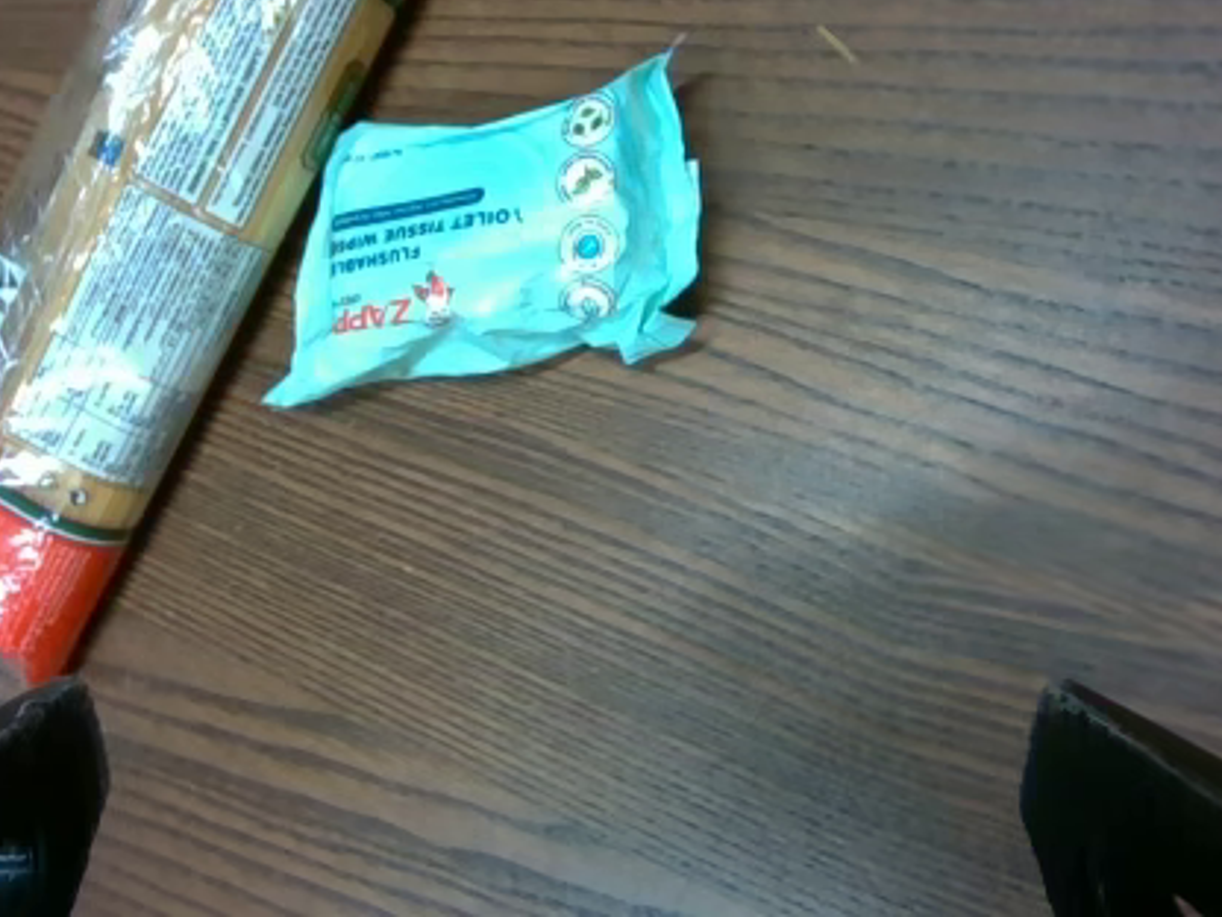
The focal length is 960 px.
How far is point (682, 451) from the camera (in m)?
0.244
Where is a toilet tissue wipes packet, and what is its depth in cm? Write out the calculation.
Location: (503, 230)
Opposite edges: (461, 128), (493, 372)
Size in the image = sqrt((493 - 461)**2 + (372 - 128)**2) = 246 px
Physical size ~ 6.3 cm
Distance from the camera = focal length * physical size / size in the image = 960 * 6.3 / 246 = 24.6 cm
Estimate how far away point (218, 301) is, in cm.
27.5
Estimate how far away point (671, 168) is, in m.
0.224
